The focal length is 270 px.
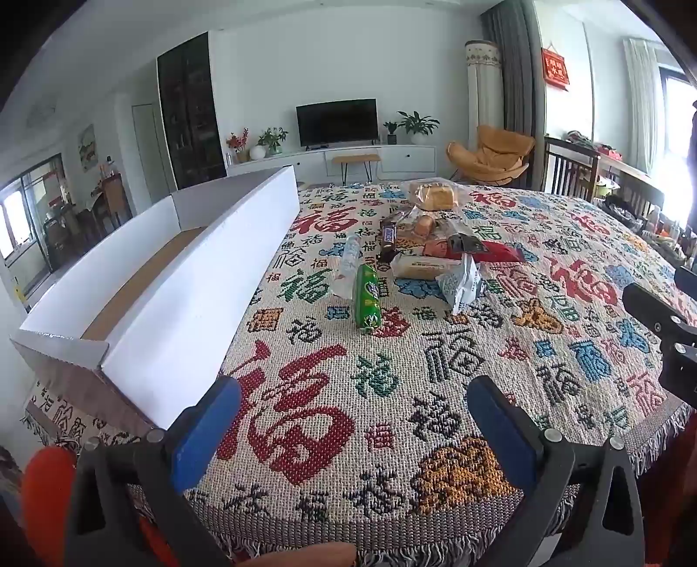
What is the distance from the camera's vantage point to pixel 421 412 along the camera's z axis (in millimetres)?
173

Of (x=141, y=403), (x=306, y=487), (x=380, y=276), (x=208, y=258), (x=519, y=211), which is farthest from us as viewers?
(x=519, y=211)

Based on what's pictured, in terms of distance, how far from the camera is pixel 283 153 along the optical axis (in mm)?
2671

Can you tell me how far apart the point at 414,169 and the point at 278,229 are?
2.65 m

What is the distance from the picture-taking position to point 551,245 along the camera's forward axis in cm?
35.5

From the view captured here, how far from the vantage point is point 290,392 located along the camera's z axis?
0.19 meters

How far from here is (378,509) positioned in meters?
0.12

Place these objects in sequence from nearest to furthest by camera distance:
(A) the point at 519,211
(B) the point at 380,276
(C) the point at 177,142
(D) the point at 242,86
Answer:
(B) the point at 380,276 → (A) the point at 519,211 → (D) the point at 242,86 → (C) the point at 177,142

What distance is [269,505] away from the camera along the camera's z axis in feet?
0.41

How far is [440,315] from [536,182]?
2707mm

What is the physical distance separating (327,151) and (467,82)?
182.0 centimetres

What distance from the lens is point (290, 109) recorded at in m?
2.36

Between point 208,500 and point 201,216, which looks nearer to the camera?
point 208,500

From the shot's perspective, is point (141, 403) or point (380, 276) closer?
point (141, 403)

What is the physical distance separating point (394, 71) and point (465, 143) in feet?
3.73

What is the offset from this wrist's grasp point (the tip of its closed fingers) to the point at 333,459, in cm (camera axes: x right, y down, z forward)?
(-1.2, 6.7, 2.0)

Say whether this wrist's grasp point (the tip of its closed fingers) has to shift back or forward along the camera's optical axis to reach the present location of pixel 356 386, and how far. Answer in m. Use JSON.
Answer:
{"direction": "forward", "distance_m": 0.066}

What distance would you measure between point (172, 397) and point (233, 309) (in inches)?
4.72

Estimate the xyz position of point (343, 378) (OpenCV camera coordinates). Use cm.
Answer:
(-0.7, 6.1, 20.3)

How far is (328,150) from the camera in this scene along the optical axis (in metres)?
2.53

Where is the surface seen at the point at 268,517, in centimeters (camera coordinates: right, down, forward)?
(-5.1, 13.2, 11.7)

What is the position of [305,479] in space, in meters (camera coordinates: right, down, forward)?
(-0.030, 0.112, 0.139)

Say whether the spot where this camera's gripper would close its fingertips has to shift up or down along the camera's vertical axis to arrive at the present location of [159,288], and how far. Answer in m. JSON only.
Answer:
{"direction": "up", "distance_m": 0.042}

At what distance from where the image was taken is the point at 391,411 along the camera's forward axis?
6.95 inches

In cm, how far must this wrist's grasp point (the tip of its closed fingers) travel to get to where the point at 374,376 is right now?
7.9

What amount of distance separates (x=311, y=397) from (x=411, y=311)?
12.8 cm
